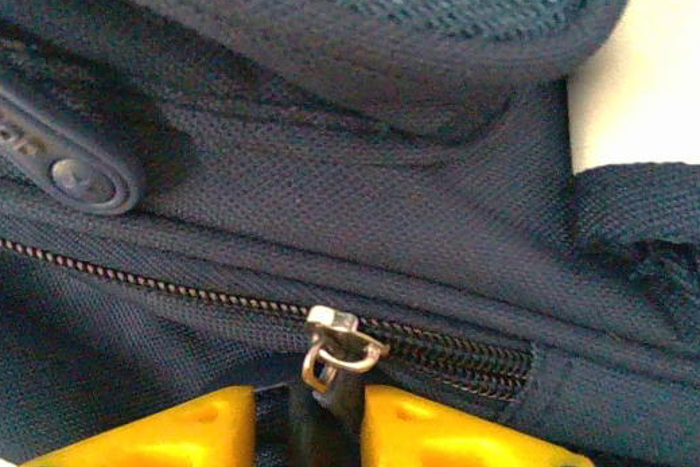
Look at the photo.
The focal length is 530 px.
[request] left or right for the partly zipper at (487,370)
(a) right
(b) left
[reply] (a)
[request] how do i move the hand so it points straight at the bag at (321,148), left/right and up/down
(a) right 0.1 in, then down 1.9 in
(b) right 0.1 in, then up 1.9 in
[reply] (b)
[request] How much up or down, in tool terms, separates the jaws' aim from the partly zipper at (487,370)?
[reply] Up 0.4 in.
